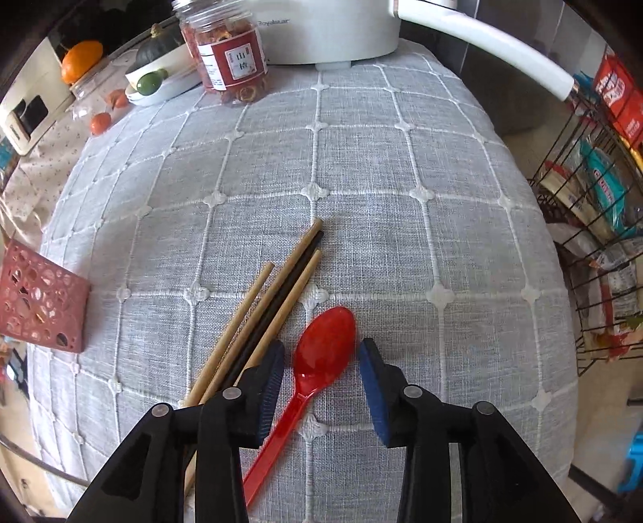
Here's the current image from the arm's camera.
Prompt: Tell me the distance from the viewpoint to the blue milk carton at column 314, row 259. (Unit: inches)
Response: I can't find the blue milk carton in this picture.

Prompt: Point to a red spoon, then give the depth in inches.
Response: column 325, row 345, 4.5 in

